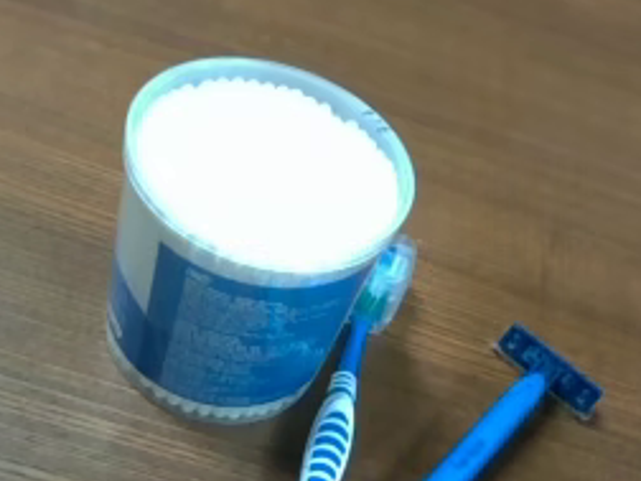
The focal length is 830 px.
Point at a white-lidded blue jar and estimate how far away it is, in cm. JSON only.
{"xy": [222, 319], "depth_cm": 22.3}
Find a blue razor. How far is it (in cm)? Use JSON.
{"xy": [555, 377], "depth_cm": 29.9}
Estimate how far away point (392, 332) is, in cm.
30.6
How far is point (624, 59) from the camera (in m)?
0.494
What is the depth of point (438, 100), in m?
0.416
